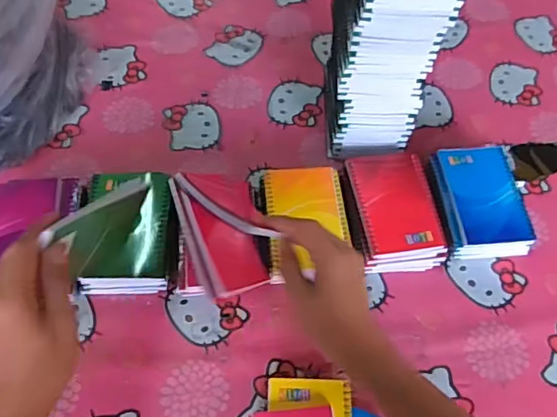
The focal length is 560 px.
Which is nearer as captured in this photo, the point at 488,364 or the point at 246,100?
the point at 488,364

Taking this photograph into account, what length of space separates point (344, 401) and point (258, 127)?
369 millimetres

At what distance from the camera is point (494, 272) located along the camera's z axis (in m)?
0.650

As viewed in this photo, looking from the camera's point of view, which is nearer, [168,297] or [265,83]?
[168,297]

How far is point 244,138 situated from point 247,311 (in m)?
0.241

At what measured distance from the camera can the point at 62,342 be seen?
0.396 metres

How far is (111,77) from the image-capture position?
31.10 inches

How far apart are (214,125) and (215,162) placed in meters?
0.059

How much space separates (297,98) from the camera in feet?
2.561

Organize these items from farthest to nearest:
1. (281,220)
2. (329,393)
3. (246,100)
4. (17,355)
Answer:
(246,100)
(329,393)
(281,220)
(17,355)

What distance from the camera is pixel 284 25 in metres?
0.852

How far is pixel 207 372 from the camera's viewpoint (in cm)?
57.9

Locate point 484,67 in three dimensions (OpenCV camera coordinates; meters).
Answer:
(0.305, -0.208, 0.820)

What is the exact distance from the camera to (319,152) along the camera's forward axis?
0.734 meters

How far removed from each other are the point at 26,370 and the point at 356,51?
402 mm

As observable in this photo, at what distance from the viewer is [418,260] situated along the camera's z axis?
645mm

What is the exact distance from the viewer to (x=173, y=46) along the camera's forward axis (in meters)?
0.829

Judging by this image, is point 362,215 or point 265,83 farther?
point 265,83

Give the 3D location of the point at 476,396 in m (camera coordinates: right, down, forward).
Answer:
(0.204, 0.193, 0.575)

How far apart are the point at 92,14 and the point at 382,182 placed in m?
0.532

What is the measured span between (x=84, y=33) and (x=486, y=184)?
0.614 m

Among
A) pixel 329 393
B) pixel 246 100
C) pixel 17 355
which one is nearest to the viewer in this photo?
pixel 17 355

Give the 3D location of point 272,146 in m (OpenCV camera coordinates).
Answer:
(-0.008, -0.082, 0.735)
